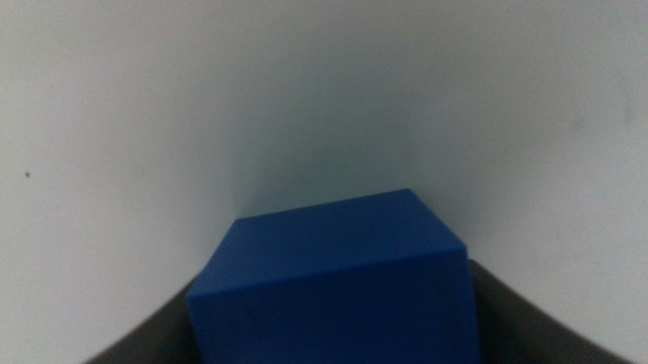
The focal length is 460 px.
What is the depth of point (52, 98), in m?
0.14
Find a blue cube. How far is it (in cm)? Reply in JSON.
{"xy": [331, 284], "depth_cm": 9.1}
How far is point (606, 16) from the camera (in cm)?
13.3
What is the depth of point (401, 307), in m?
0.09
